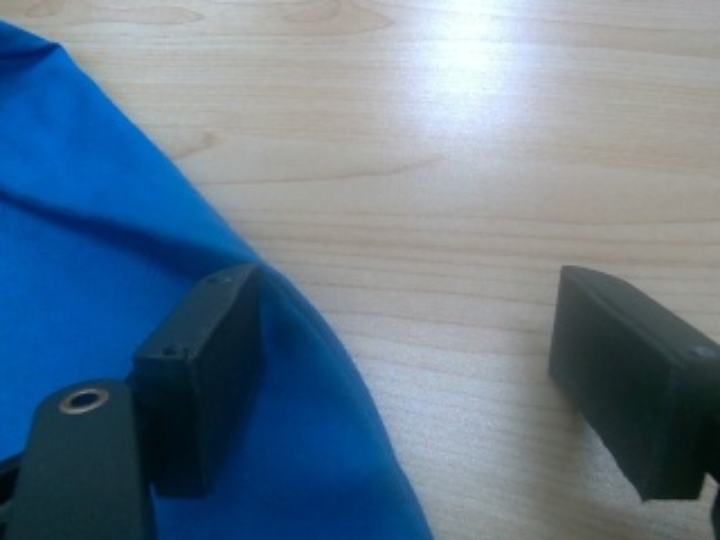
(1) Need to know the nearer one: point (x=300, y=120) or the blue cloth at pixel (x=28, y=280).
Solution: The blue cloth at pixel (x=28, y=280).
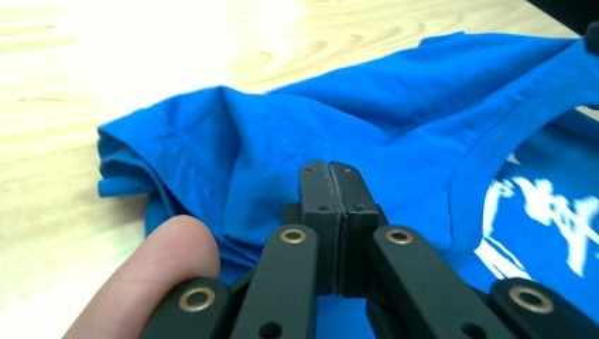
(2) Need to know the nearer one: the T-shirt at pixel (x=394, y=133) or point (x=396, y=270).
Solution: Point (x=396, y=270).
